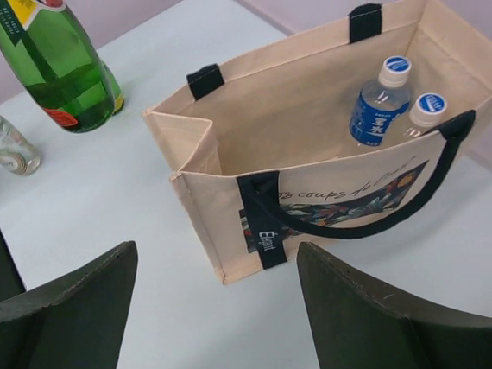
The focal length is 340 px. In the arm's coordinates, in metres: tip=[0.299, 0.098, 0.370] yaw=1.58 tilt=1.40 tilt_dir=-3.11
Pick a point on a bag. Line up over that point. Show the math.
Bag: pixel (239, 134)
Going straight down, the gripper lands at: (247, 347)
Gap right in the picture ≈ 0.005 m (measured parallel to the ground, though from here the point appears left of the landing spot)
Gap up in the picture ≈ 0.251 m
Picture right, in the arm's axes = (cos(yaw), sin(yaw)) = (cos(1.58), sin(1.58)) = (-0.009, 1.000)
Picture up, in the arm's axes = (-sin(yaw), cos(yaw)) = (-1.000, -0.009)
Move = gap right · picture right + gap up · picture up = 0.005 · (-0.009, 1.000) + 0.251 · (-1.000, -0.009) = (-0.251, 0.003) m
Goal = tip + move = (0.299, 0.098) + (-0.251, 0.003) = (0.048, 0.101) m
Length of the move = √((-0.251)² + 0.003²) = 0.251 m
Already lined up (within 0.02 m)? 0.251 ≥ 0.02, so no
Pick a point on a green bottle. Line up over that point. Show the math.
Green bottle: pixel (47, 49)
Going straight down, the gripper lands at: (247, 347)
Gap right in the picture ≈ -0.131 m
Gap up in the picture ≈ 0.172 m
Picture right, in the arm's axes = (cos(yaw), sin(yaw)) = (cos(1.58), sin(1.58)) = (-0.009, 1.000)
Picture up, in the arm's axes = (-sin(yaw), cos(yaw)) = (-1.000, -0.009)
Move = gap right · picture right + gap up · picture up = -0.131 · (-0.009, 1.000) + 0.172 · (-1.000, -0.009) = (-0.171, -0.133) m
Goal = tip + move = (0.299, 0.098) + (-0.171, -0.133) = (0.128, -0.035) m
Length of the move = √((-0.171)² + (-0.133)²) = 0.217 m
Already lined up (within 0.02 m)? 0.217 ≥ 0.02, so no
